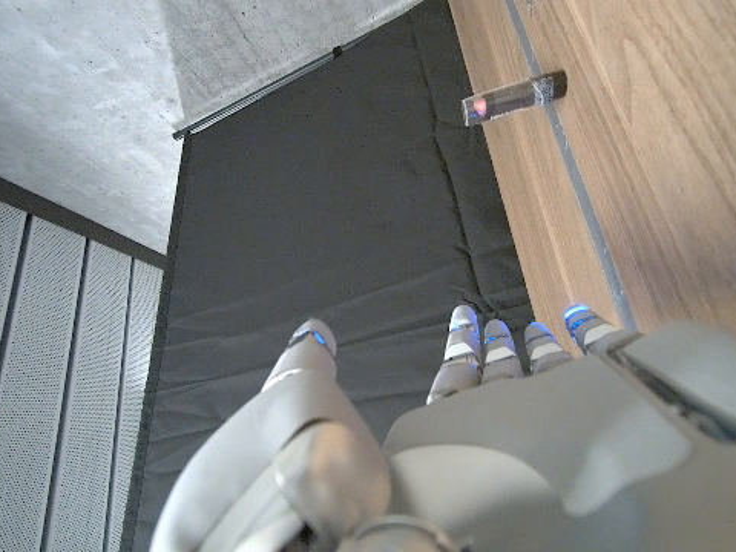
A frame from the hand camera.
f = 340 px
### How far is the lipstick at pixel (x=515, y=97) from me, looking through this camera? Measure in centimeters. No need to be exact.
25 cm.

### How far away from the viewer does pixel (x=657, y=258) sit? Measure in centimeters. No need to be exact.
17 cm.

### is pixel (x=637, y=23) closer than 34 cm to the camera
Yes.

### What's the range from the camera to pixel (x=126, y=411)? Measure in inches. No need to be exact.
61 in.

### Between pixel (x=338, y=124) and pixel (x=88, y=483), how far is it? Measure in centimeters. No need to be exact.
149 cm.

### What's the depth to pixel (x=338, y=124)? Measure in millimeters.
898 mm.

